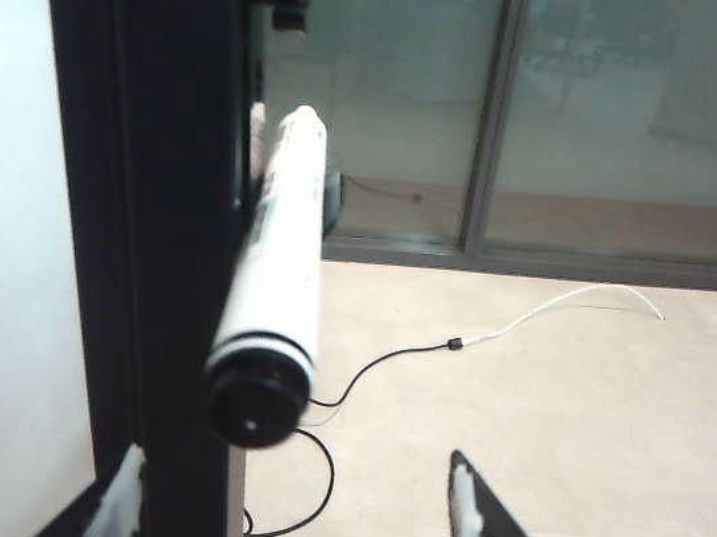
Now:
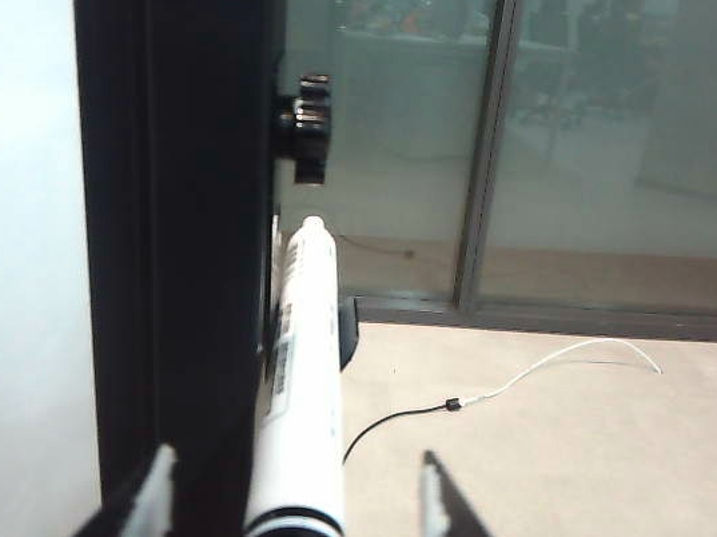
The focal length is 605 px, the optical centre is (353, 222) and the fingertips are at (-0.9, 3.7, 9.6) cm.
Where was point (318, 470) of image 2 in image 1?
[290, 305]
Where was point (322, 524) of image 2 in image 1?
[289, 348]
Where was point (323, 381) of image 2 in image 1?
[302, 237]
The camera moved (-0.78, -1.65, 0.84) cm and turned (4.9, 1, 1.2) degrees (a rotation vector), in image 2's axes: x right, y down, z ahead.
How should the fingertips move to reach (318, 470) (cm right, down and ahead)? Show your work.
Same point in image 1: (290, 305)
Lens distortion: small
Corrected for the turn = (290, 305) rotated by (-4.9, -1, -1.2) degrees = (281, 360)
Shift in y = 360 - 470 = -110 px
Pixels from centre = 360 - 222 = 138 px
Depth = (focal length · move down - pixels from centre · move ahead) / shift = (605 · (-1.65) - 138 · 0.84) / (-110) = (-998.25 - 115.92) / (-110) = -1114.17 / (-110) = 10.1 cm
Right of the camera = (x - centre x) · depth / focal length = (318 - 353) · 10.1 / 605 = -0.6 cm
Down from the camera = (y - centre y) · depth / focal length = (470 - 222) · 10.1 / 605 = 4.1 cm
Offset = (right, down, depth) - fingertips = (-0.6, 4.1, 10.1) - (-0.9, 3.7, 9.6) = (0.3, 0.4, 0.5) cm
Would closing now pinch that exact spot? yes
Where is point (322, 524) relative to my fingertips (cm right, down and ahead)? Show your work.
Same point in image 1: (289, 348)
Lens distortion: small
Corrected for the turn = (289, 348) rotated by (-4.9, -1, -1.2) degrees = (280, 405)
Shift in y = 405 - 524 = -119 px
Pixels from centre = 405 - 222 = 183 px
Depth = (focal length · move down - pixels from centre · move ahead) / shift = (605 · (-1.65) - 183 · 0.84) / (-119) = (-998.25 - 153.72) / (-119) = -1151.97 / (-119) = 9.7 cm
Right of the camera = (x - centre x) · depth / focal length = (322 - 353) · 9.7 / 605 = -0.5 cm
Down from the camera = (y - centre y) · depth / focal length = (524 - 222) · 9.7 / 605 = 4.8 cm
Offset = (right, down, depth) - fingertips = (-0.5, 4.8, 9.7) - (-0.9, 3.7, 9.6) = (0.4, 1.1, 0.1) cm
Would closing now pinch that exact spot? yes
